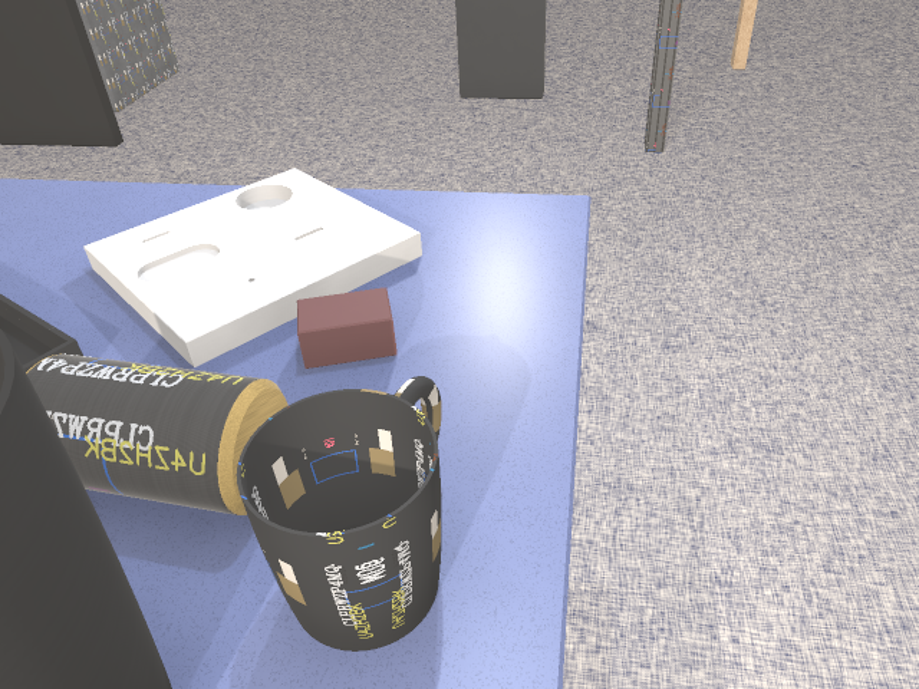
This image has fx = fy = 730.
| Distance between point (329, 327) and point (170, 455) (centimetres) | 13.5 |
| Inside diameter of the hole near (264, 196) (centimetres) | 4.7 |
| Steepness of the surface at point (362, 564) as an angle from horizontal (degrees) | 89 |
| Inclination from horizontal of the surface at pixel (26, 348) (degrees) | 0 |
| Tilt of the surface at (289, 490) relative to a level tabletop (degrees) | 87 |
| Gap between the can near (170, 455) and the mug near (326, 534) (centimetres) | 2.6 |
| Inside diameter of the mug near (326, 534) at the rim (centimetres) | 7.3 |
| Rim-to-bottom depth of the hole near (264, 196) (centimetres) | 1.4 |
